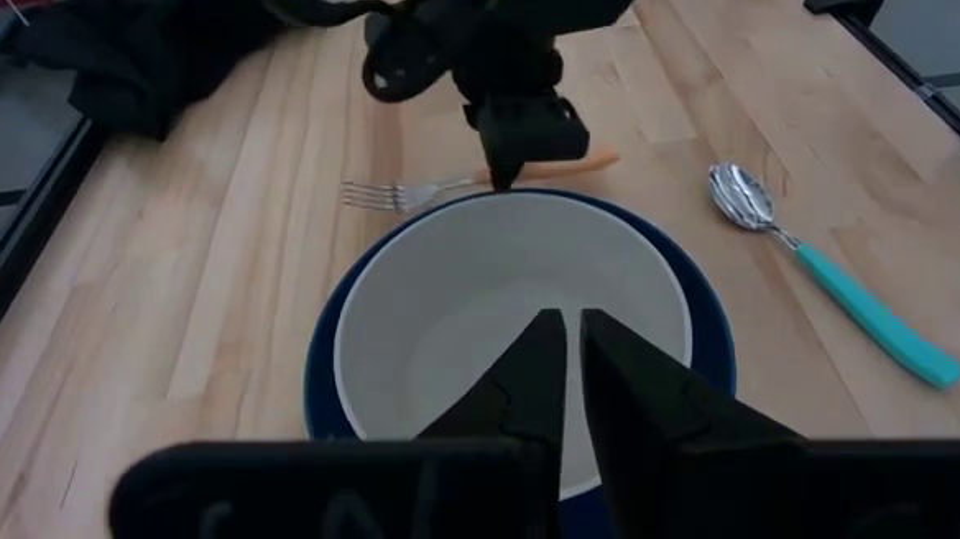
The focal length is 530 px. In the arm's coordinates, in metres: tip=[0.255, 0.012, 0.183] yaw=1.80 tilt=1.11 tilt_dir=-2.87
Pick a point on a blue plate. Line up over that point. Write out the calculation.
Blue plate: at (584, 511)
Where the gripper would land: (584, 524)
Error right in the image: about 0.001 m
Error up in the image: about 0.004 m
Image right, in the arm's axes = (cos(yaw), sin(yaw)) = (cos(1.80), sin(1.80)) = (-0.227, 0.974)
Image up, in the arm's axes = (-sin(yaw), cos(yaw)) = (-0.974, -0.227)
Move = error right * image right + error up * image up = 0.001 * (-0.227, 0.974) + 0.004 * (-0.974, -0.227) = (-0.004, 0.000) m
Goal = tip + move = (0.255, 0.012) + (-0.004, 0.000) = (0.251, 0.012) m
Distance to move = sqrt((-0.004)^2 + 0.000^2) = 0.004 m
Lined up to begin with (within 0.02 m)? 0.004 < 0.02, so yes
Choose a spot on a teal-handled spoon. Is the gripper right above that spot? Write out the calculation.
Teal-handled spoon: at (738, 193)
Where the gripper would land: (584, 524)
Error right in the image: about 0.119 m
Error up in the image: about 0.215 m
Image right, in the arm's axes = (cos(yaw), sin(yaw)) = (cos(1.80), sin(1.80)) = (-0.227, 0.974)
Image up, in the arm's axes = (-sin(yaw), cos(yaw)) = (-0.974, -0.227)
Move = error right * image right + error up * image up = 0.119 * (-0.227, 0.974) + 0.215 * (-0.974, -0.227) = (-0.236, 0.067) m
Goal = tip + move = (0.255, 0.012) + (-0.236, 0.067) = (0.019, 0.079) m
Distance to move = sqrt((-0.236)^2 + 0.067^2) = 0.245 m
Lined up (within 0.02 m)? 0.245 >= 0.02, so no
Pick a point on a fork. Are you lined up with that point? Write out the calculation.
Fork: at (398, 199)
Where the gripper would land: (584, 524)
Error right in the image: about -0.121 m
Error up in the image: about 0.238 m
Image right, in the arm's axes = (cos(yaw), sin(yaw)) = (cos(1.80), sin(1.80)) = (-0.227, 0.974)
Image up, in the arm's axes = (-sin(yaw), cos(yaw)) = (-0.974, -0.227)
Move = error right * image right + error up * image up = -0.121 * (-0.227, 0.974) + 0.238 * (-0.974, -0.227) = (-0.204, -0.172) m
Goal = tip + move = (0.255, 0.012) + (-0.204, -0.172) = (0.051, -0.160) m
Distance to move = sqrt((-0.204)^2 + (-0.172)^2) = 0.267 m
Lined up (within 0.02 m)? 0.267 >= 0.02, so no
